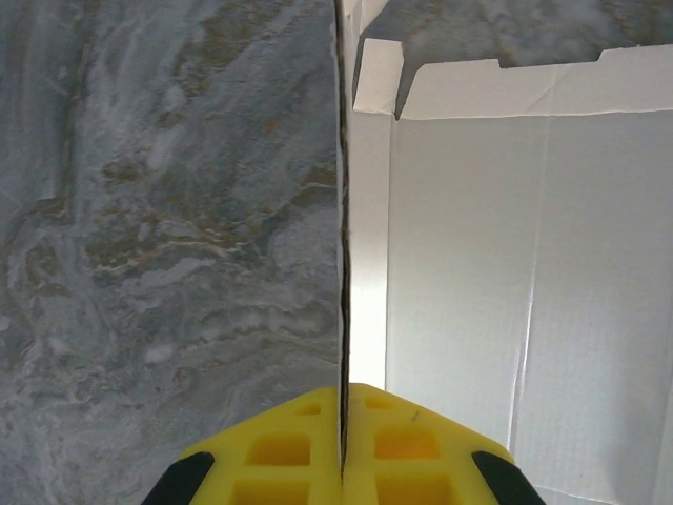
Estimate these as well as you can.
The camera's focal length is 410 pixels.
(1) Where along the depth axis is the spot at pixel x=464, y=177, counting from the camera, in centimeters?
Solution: 20.3 cm
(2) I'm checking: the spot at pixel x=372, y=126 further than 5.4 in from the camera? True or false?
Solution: true
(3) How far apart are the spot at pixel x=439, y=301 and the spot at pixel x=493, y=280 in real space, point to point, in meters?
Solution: 0.030 m
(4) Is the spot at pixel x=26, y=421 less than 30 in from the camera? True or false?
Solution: true
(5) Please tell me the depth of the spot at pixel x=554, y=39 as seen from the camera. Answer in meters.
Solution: 0.175 m
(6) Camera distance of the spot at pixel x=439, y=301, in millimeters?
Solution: 217 mm
